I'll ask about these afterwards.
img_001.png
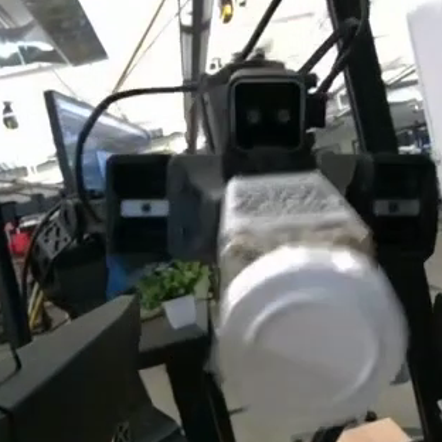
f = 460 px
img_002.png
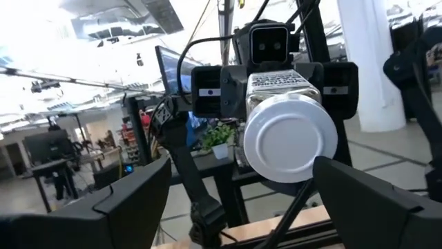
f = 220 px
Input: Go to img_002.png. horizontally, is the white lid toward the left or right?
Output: Right.
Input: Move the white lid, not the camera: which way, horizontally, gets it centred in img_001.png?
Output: Left.
